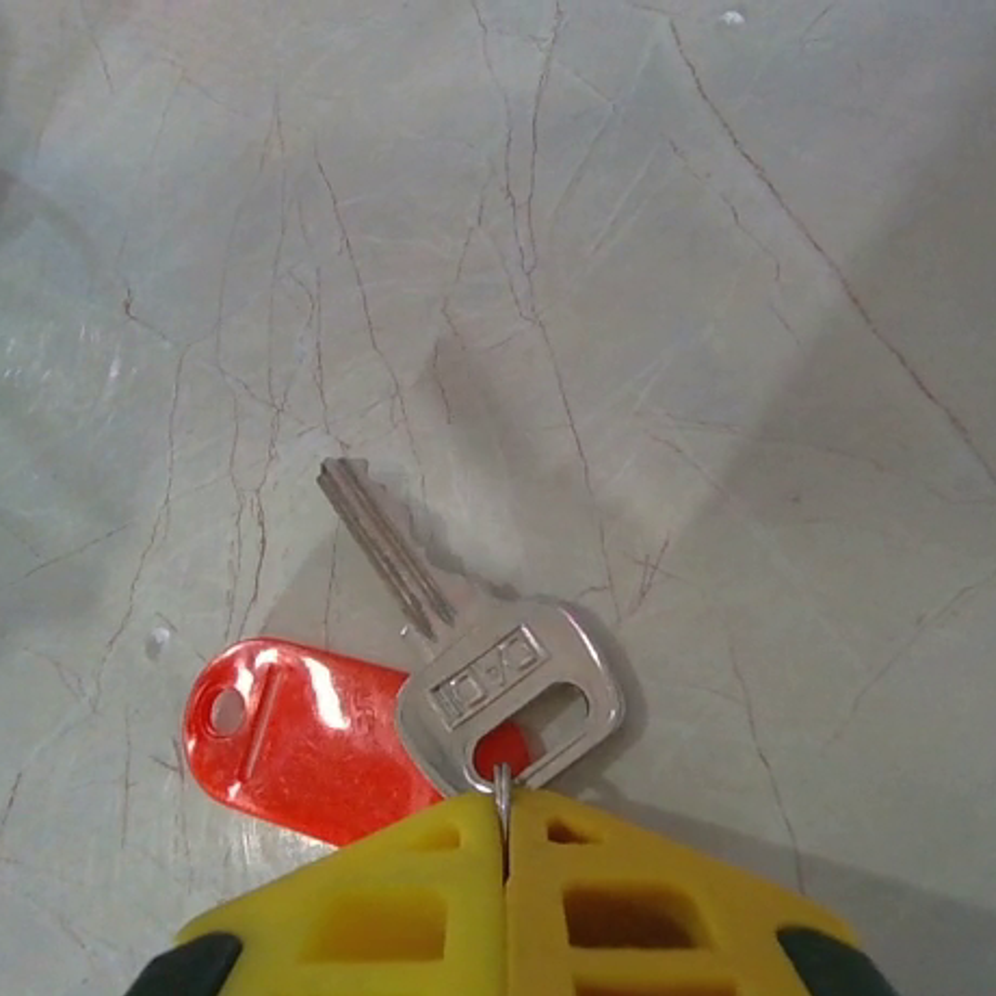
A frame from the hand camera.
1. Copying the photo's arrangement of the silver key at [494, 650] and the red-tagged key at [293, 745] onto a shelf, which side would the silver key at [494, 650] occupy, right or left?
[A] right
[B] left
A
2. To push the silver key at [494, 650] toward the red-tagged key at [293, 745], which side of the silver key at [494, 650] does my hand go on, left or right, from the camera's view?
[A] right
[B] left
A
